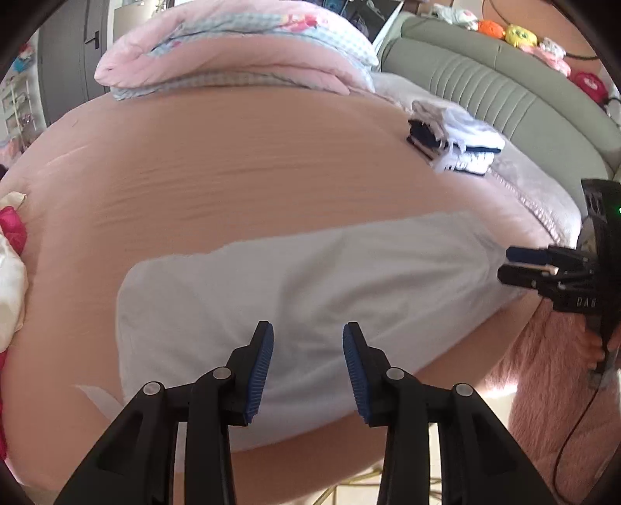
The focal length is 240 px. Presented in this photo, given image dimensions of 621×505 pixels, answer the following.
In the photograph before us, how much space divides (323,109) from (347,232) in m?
0.462

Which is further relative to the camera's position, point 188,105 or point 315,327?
point 188,105

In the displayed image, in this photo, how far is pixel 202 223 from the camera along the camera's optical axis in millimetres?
216

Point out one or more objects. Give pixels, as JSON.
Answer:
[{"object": "padded grey-green headboard", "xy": [505, 93]}]

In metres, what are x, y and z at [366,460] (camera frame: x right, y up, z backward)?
(0.040, -0.131, -0.118)

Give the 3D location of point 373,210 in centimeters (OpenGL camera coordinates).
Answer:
(7.9, 6.4, -26.9)

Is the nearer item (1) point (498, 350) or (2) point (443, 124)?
(1) point (498, 350)

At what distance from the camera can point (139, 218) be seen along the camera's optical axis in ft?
0.678

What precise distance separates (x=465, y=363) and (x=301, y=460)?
0.524ft

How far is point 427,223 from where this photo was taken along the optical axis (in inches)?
9.15

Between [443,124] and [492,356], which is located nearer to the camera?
[492,356]

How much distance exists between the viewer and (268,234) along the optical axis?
0.221 m

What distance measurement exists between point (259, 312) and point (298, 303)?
26 millimetres

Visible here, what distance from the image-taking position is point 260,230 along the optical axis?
22.2 cm

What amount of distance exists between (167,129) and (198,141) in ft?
0.382

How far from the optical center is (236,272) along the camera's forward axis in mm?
160

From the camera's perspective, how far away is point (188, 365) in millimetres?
118

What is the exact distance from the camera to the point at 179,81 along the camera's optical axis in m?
0.521
